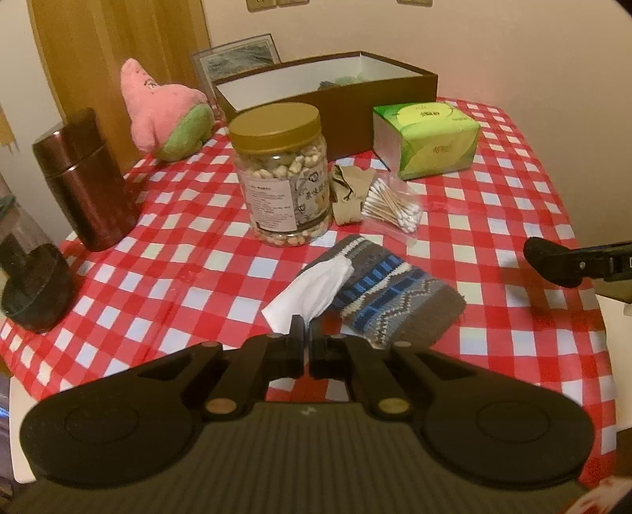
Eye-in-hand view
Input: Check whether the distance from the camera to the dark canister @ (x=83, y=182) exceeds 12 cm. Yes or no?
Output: Yes
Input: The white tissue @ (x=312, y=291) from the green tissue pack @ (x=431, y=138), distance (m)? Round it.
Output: 0.29
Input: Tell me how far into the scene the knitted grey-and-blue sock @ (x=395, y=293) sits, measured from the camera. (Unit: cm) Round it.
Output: 24
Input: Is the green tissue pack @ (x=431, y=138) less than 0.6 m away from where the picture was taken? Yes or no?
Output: Yes
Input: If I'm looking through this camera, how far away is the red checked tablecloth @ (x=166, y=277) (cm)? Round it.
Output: 32
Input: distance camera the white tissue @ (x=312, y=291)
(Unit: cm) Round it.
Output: 16
